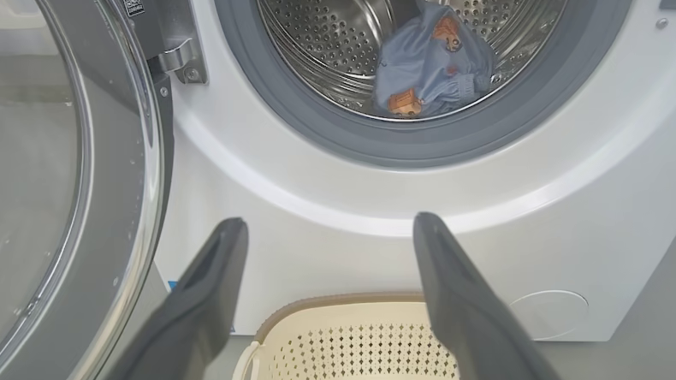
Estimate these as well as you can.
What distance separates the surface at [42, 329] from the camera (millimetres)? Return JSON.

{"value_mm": 262}

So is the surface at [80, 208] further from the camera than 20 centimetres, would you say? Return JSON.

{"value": true}

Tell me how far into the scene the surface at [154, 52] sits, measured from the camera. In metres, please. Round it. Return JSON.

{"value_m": 0.32}

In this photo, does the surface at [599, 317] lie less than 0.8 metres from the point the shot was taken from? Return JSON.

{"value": true}

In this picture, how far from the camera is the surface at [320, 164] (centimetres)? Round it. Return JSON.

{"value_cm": 44}

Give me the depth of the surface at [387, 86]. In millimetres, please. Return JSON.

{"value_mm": 505}

